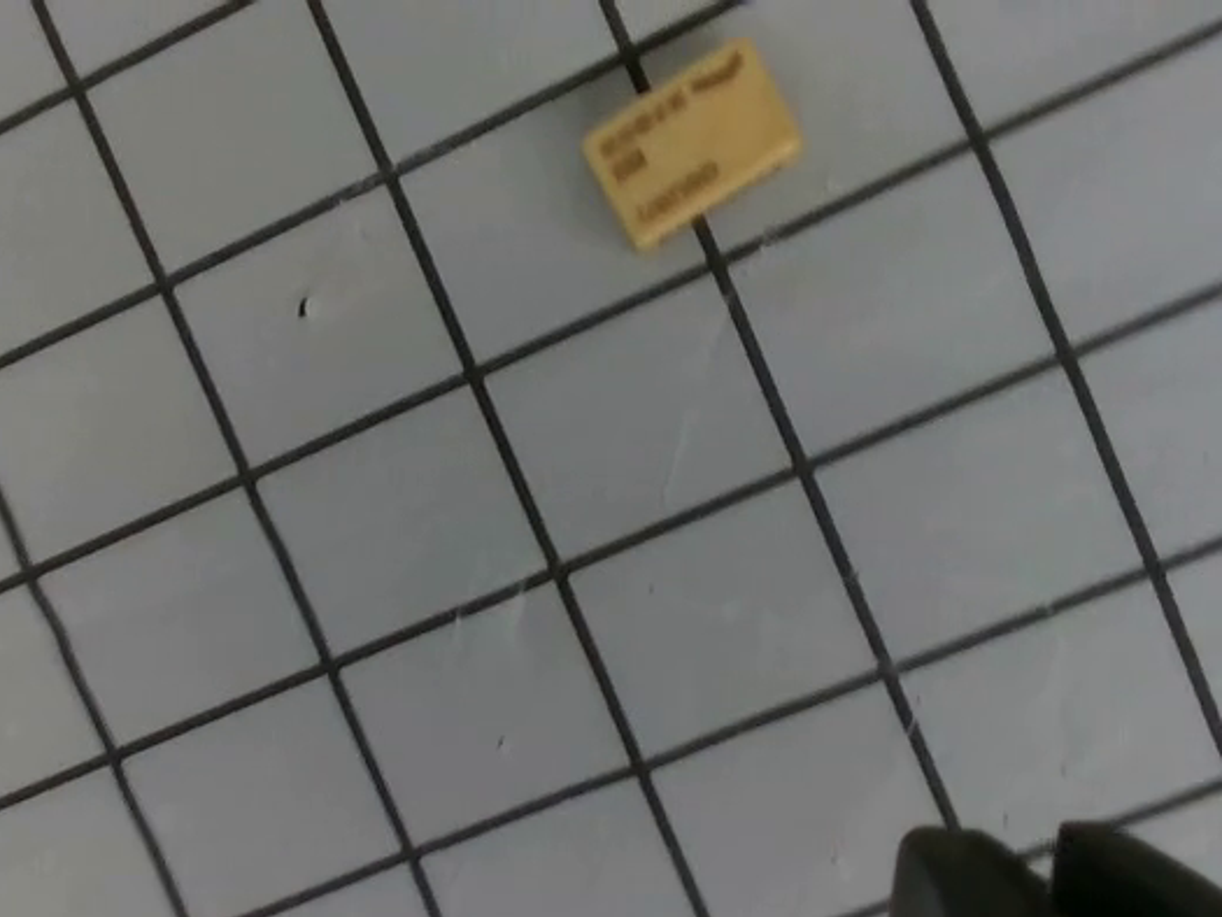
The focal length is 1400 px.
### the depth at the eraser (cm)? Round it.
Approximately 26cm

### Tell me the actual length of the eraser. Use cm. Round it.
Approximately 4cm

### Quick one: is the eraser under 5cm wide? Write 1 for yes and 0 for no.
1

